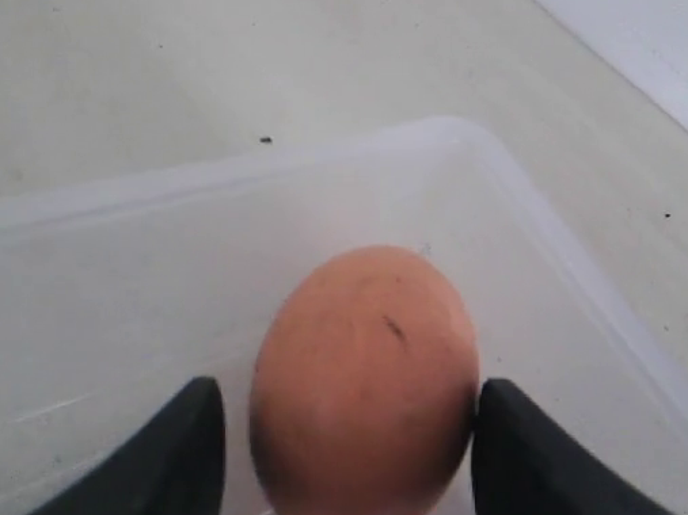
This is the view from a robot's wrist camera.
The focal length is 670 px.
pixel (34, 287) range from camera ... 15.6 centimeters.
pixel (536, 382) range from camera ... 17.7 centimeters.
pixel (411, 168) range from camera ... 21.2 centimeters.
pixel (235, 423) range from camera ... 15.0 centimeters.
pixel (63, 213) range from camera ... 16.9 centimeters.
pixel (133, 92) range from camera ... 19.9 centimeters.
